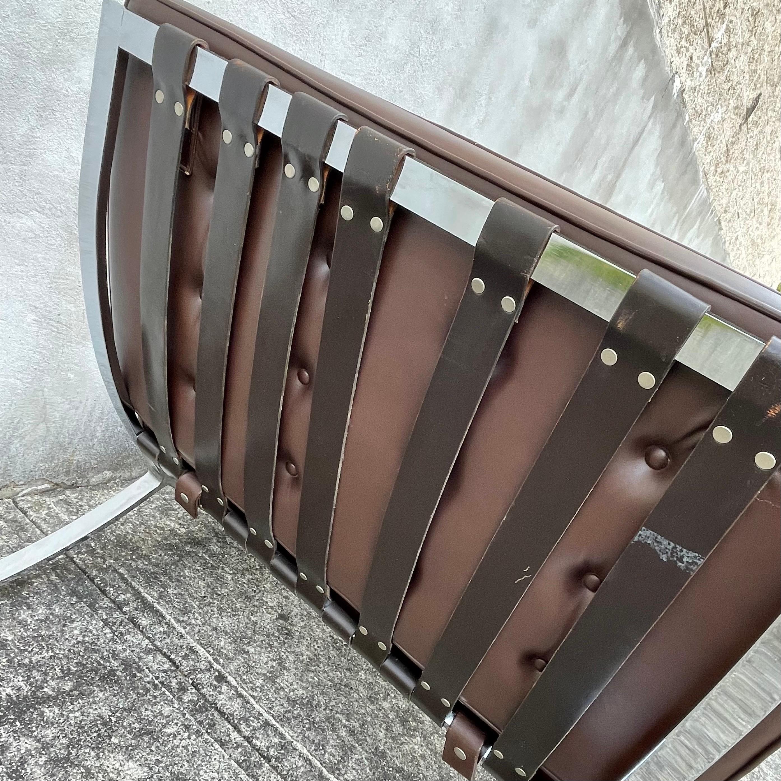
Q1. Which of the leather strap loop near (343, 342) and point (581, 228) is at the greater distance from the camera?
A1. The leather strap loop near (343, 342).

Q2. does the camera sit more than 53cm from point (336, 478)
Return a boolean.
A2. True

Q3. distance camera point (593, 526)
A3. 74.4cm.

